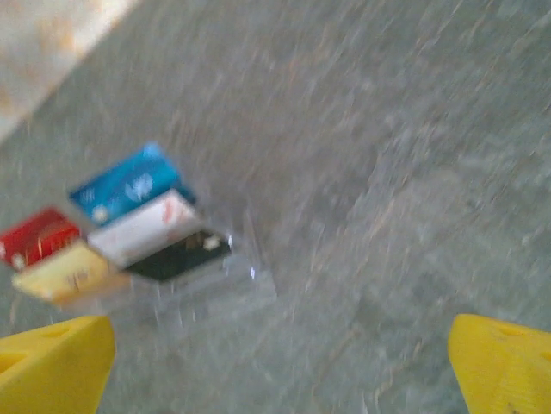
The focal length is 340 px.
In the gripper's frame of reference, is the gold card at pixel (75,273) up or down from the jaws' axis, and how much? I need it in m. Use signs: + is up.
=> -0.097
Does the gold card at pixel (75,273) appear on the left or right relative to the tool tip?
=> left
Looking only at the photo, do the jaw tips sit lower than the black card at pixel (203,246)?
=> yes
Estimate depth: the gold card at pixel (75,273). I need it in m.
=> 0.272
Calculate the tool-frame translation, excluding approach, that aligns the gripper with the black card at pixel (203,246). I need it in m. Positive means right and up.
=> [-0.058, -0.068]
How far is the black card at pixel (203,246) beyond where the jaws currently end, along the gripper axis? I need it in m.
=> 0.148
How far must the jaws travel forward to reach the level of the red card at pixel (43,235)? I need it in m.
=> 0.158
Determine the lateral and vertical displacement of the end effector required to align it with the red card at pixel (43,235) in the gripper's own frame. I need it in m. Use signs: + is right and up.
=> [-0.187, -0.065]
